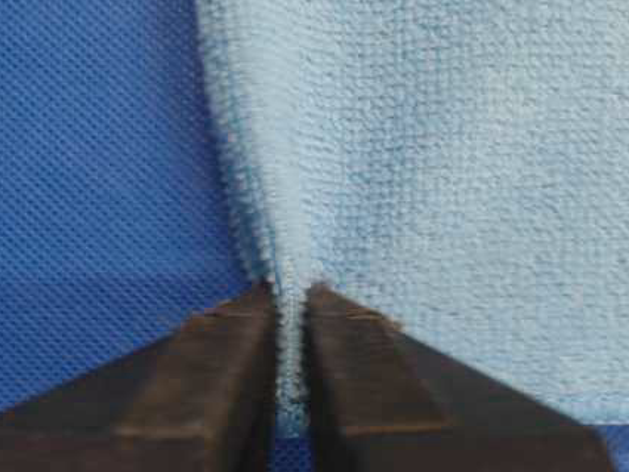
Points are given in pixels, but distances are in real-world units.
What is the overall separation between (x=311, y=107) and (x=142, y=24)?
33 millimetres

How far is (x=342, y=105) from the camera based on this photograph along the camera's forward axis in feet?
0.547

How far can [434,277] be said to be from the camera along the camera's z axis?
0.539ft

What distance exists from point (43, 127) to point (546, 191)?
0.280ft

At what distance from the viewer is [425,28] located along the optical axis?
0.167m

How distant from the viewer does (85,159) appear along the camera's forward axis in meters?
0.148

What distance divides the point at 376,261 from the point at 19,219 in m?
0.060

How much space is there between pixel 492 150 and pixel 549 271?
23 millimetres

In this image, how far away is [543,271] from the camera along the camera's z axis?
0.165m

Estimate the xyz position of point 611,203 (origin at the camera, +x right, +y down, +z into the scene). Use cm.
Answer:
(5.2, -0.6, 16.6)

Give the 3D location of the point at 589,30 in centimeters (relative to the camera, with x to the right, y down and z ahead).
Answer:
(4.8, -3.6, 16.7)

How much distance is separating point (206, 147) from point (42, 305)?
40mm

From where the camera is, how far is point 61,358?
5.79 inches

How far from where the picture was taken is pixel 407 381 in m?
0.097

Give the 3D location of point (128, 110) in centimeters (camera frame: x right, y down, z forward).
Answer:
(-2.9, -2.0, 14.9)

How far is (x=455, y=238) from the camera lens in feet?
0.540

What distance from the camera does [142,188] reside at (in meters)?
0.148
